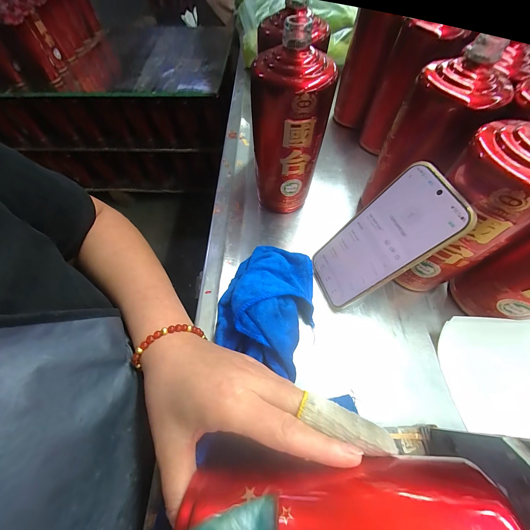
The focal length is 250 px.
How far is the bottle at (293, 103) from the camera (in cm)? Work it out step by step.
Opposite edges: (293, 15), (293, 211)
Actual span across the line of sight ≈ 23.3 cm
Apparent span = 211 − 15 = 196 px
Distance = focal length × actual span / apparent span = 250 × 23.3 / 196 = 29.7 cm
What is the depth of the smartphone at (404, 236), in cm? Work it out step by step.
Opposite edges: (316, 281), (455, 188)
Actual span across the line of sight ≈ 16.8 cm
Apparent span = √((455 − 316)² + (281 − 188)²) = 167 px
Distance = focal length × actual span / apparent span = 250 × 16.8 / 167 = 25.1 cm
